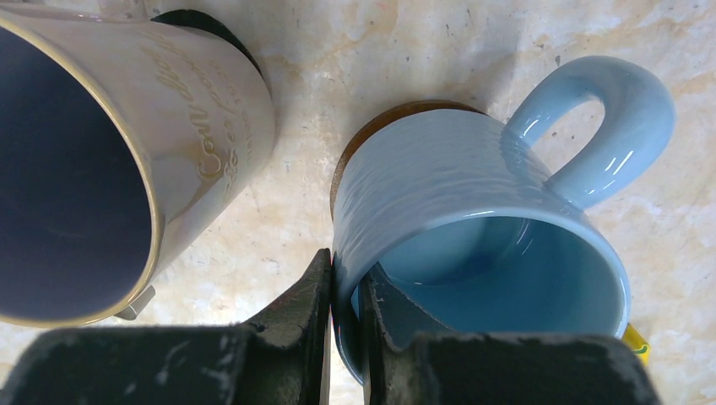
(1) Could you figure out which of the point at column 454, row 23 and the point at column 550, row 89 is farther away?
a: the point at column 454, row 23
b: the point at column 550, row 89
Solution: a
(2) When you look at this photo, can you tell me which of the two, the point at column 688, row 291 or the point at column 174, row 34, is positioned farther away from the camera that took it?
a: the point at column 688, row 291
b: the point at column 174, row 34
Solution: a
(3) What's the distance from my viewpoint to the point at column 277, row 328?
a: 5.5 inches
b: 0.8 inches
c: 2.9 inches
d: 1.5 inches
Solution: c
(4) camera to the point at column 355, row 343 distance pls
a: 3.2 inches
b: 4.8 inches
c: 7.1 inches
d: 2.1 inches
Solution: b
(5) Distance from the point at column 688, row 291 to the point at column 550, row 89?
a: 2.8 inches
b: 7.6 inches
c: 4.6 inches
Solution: b
